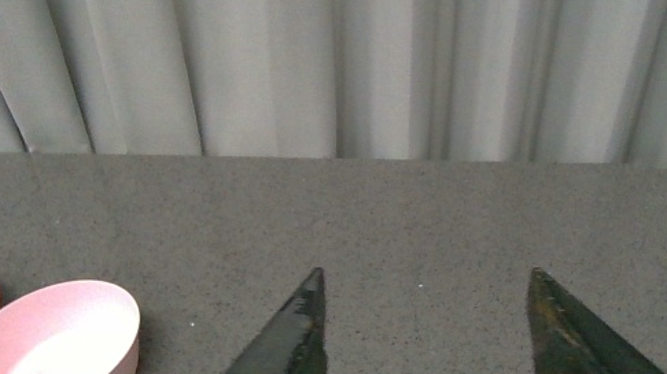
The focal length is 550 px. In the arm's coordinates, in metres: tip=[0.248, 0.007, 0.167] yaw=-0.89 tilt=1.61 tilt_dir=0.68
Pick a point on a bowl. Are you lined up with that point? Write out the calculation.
Bowl: at (45, 367)
Spot straight below the gripper: below the image
Error right in the image ≈ -0.264 m
Error up in the image ≈ 0.216 m
Image right, in the arm's axes = (cos(yaw), sin(yaw)) = (cos(-0.89), sin(-0.89)) = (0.629, -0.777)
Image up, in the arm's axes = (-sin(yaw), cos(yaw)) = (0.777, 0.629)
Move = error right × image right + error up × image up = -0.264 × (0.629, -0.777) + 0.216 × (0.777, 0.629) = (0.002, 0.341) m
Target = tip + move = (0.248, 0.007) + (0.002, 0.341) = (0.250, 0.348) m
Distance to move = √(0.002² + 0.341²) = 0.341 m
Lined up (within 0.02 m)? 0.341 ≥ 0.02, so no
